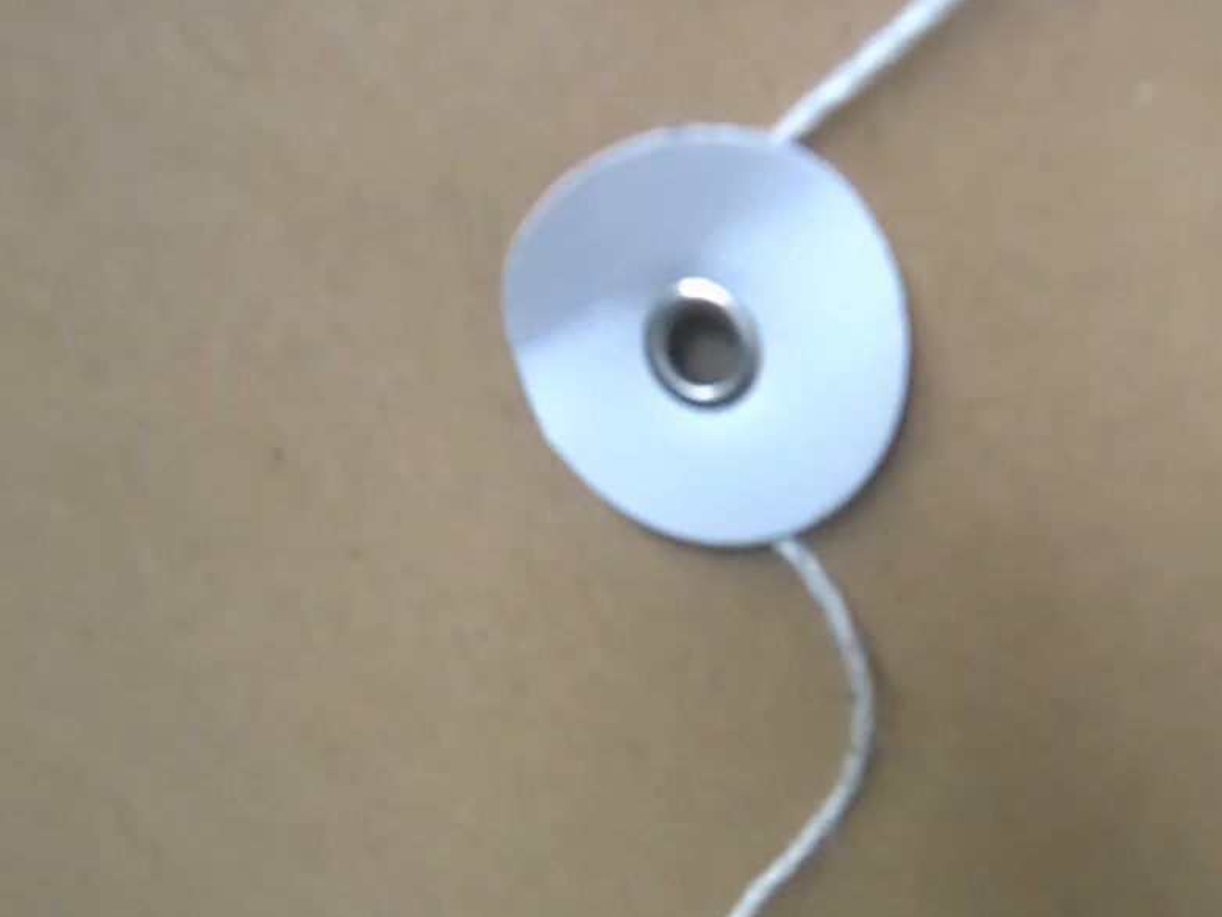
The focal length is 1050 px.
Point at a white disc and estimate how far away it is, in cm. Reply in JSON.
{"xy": [704, 241], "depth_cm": 6.6}
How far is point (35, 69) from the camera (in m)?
0.07
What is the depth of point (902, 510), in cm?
6.9
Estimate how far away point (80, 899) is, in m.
0.11
